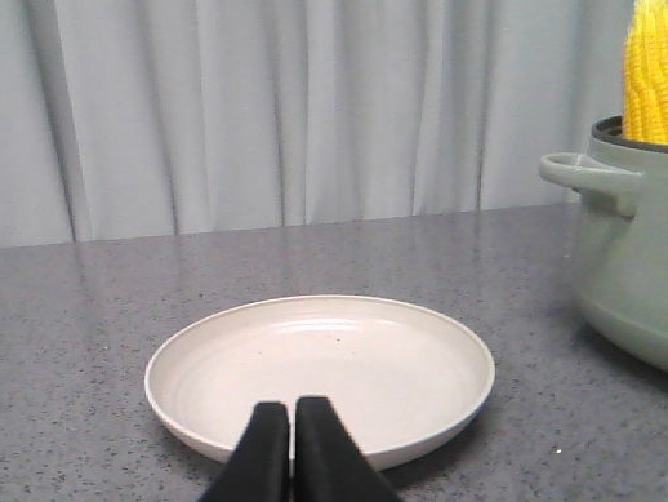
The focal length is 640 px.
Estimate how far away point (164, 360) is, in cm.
38.8
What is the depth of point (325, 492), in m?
0.085
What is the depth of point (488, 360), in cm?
35.5
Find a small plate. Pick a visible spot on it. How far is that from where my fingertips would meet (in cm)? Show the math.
Where the fingertips would meet: at (289, 444), depth ~ 12.0 cm
Small plate: at (404, 373), depth ~ 39.1 cm
Forward = object depth - fingertip depth = 39.1 - 12.0 = 27.1 cm
Right of the fingertips ~ 7.1 cm
Down from the fingertips ~ 2.4 cm
Straight-line distance = sqrt(forward**2 + right**2 + down**2) = sqrt(27.1**2 + 7.1**2 + 2.4**2) = 28.1 cm
